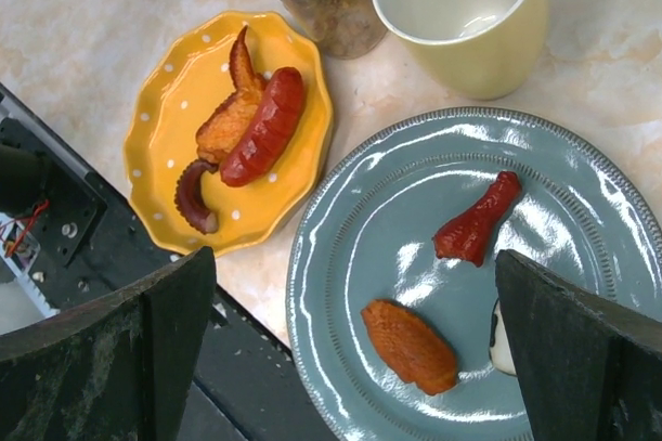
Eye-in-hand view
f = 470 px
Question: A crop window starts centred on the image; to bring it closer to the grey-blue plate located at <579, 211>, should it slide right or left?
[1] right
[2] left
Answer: 1

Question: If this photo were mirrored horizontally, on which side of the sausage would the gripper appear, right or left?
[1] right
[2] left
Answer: 2

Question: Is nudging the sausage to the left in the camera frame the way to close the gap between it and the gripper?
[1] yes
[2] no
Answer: 2

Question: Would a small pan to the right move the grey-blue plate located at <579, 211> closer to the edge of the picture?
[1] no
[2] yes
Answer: 1

